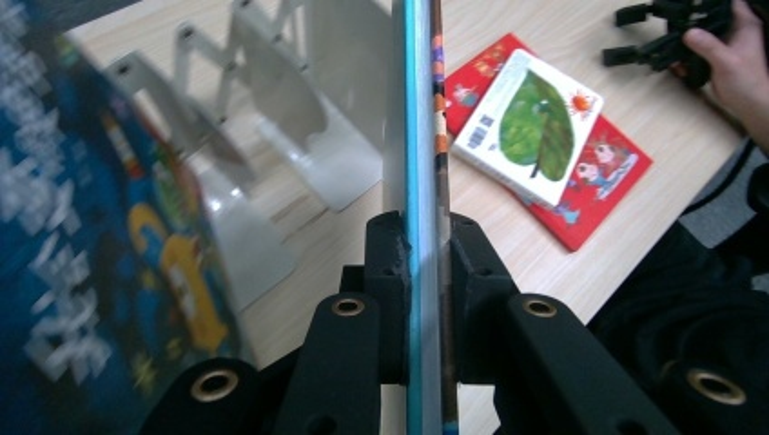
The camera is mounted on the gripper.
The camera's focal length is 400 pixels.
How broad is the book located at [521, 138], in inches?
5.0 inches

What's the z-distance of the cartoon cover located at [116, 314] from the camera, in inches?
6.3 inches

